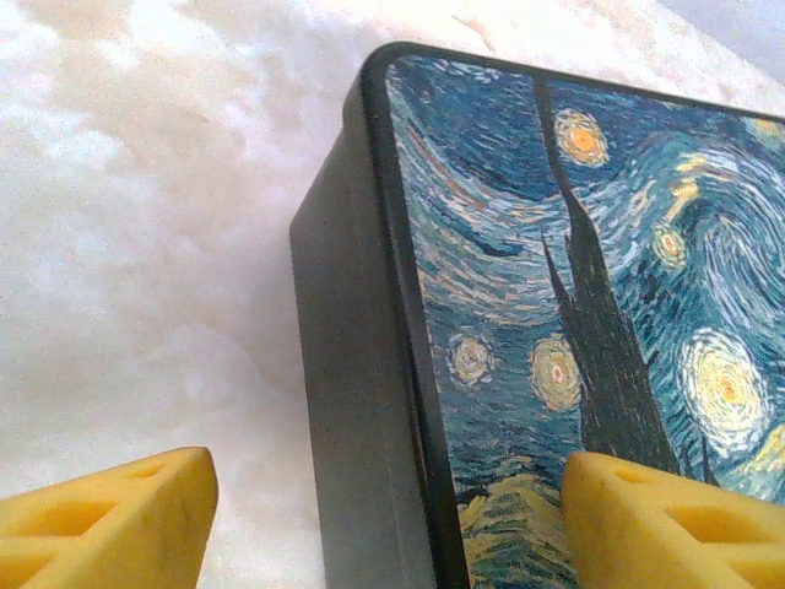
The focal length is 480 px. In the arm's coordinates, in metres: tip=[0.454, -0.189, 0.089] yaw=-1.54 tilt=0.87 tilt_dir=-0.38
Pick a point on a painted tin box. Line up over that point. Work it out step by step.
Painted tin box: pixel (537, 252)
Spot straight below the gripper: (388, 474)
Offset right in the image ≈ 0.029 m
Offset up in the image ≈ 0.046 m
Image right, in the arm's axes = (cos(yaw), sin(yaw)) = (cos(-1.54), sin(-1.54)) = (0.031, -1.000)
Image up, in the arm's axes = (-sin(yaw), cos(yaw)) = (1.000, 0.031)
Move = offset right × image right + offset up × image up = 0.029 × (0.031, -1.000) + 0.046 × (1.000, 0.031) = (0.047, -0.028) m
Goal = tip + move = (0.454, -0.189) + (0.047, -0.028) = (0.501, -0.217) m
Distance to move = √(0.047² + (-0.028)²) = 0.055 m
Lined up before the move (within 0.02 m)? 0.055 ≥ 0.02, so no
